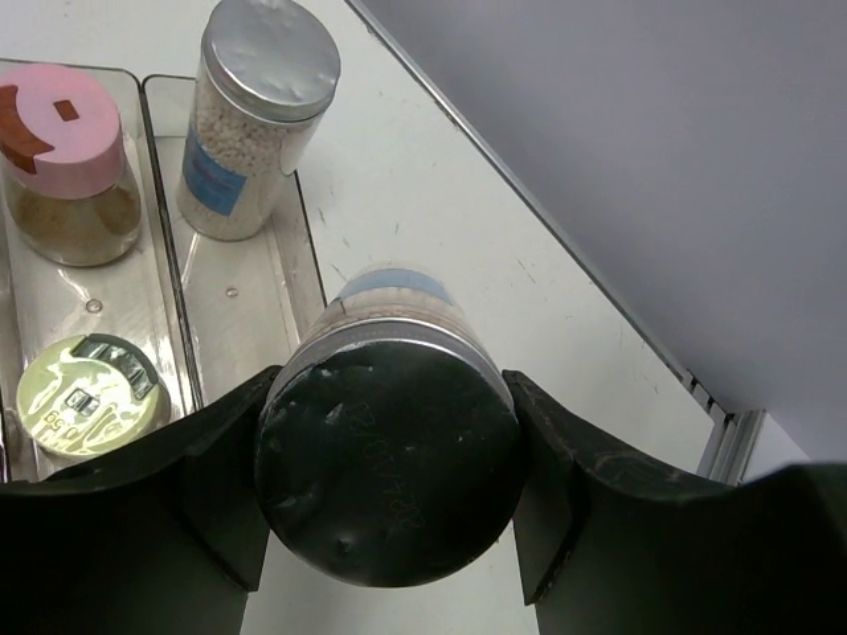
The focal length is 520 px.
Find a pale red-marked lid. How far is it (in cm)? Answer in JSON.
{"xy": [60, 118], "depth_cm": 21.2}
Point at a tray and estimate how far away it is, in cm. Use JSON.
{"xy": [252, 291], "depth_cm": 34.4}
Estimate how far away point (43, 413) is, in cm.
18.6
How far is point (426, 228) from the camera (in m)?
0.422
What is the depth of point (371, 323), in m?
0.111
